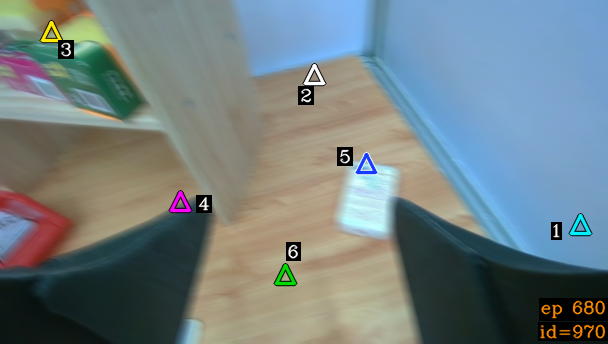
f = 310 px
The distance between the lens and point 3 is 296 millimetres.
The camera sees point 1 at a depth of 342 millimetres.
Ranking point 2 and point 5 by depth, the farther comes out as point 2.
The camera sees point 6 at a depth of 409 millimetres.
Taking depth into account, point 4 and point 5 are 312 millimetres apart.
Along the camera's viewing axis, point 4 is 498 millimetres out.
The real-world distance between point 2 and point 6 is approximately 446 millimetres.
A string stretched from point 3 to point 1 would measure 591 millimetres.
